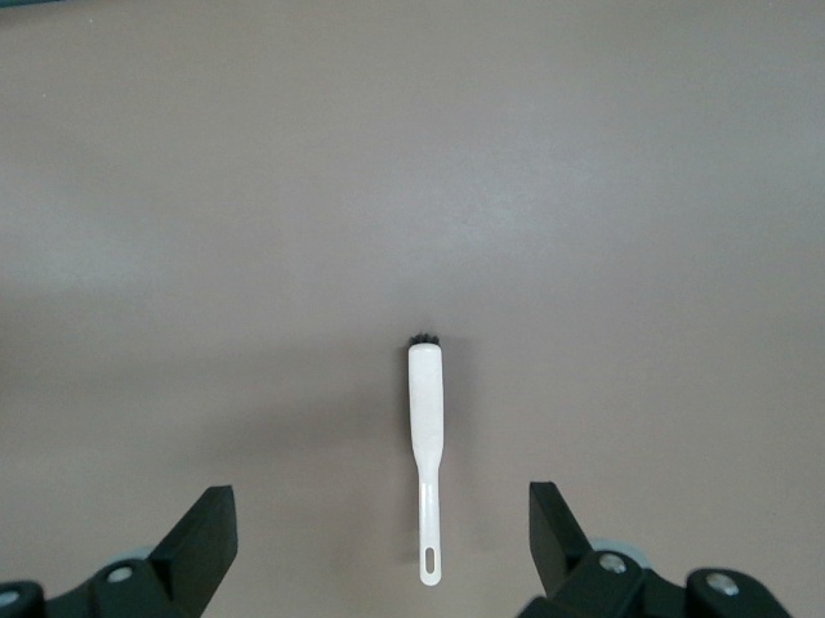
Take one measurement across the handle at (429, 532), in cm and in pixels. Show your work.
Actual span ≈ 11.5 cm
Edge pixels: (428, 481), (431, 585)
Span in the image = √((431 - 428)² + (585 - 481)²) = 104 px
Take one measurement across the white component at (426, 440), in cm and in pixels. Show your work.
Actual span ≈ 27.6 cm
Edge pixels: (426, 343), (426, 583)
Span in the image = 583 - 343 = 240 px
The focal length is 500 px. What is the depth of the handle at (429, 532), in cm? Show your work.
Depth = focal length · actual span / span in the image = 500 · 11.5 / 104 = 55.3 cm
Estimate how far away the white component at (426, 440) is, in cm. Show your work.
Depth = focal length · actual span / span in the image = 500 · 27.6 / 240 = 57.5 cm
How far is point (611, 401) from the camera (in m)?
0.632
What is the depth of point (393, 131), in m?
0.595
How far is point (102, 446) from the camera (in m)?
0.635
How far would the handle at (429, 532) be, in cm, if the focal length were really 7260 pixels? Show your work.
Depth = focal length · actual span / span in the image = 7260 · 11.5 / 104 = 802.8 cm
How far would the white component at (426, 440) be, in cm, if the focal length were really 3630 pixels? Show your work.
Depth = focal length · actual span / span in the image = 3630 · 27.6 / 240 = 417.4 cm
